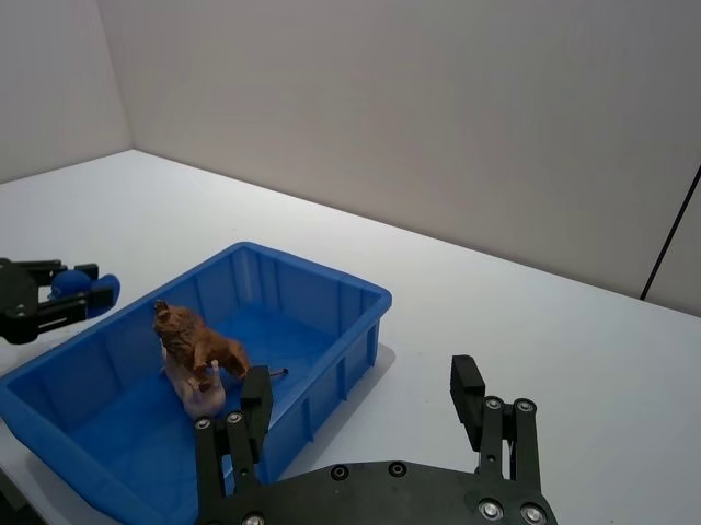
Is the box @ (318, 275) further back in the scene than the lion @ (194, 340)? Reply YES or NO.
YES
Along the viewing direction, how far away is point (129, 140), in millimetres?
892mm
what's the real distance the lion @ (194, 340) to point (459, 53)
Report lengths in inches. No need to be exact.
16in
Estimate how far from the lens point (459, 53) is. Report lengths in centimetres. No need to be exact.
48cm
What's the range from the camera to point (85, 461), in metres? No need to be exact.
0.24m
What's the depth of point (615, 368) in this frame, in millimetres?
395mm
